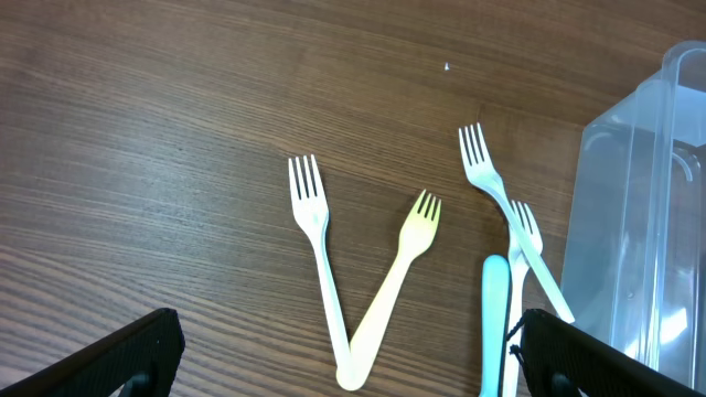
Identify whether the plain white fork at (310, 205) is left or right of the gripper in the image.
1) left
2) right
1
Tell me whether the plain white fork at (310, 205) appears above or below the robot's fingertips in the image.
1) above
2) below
1
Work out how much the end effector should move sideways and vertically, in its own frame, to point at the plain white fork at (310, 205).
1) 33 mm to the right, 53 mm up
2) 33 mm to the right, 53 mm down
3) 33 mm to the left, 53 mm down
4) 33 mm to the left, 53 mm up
3
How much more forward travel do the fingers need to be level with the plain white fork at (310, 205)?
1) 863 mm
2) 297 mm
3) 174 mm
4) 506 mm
3
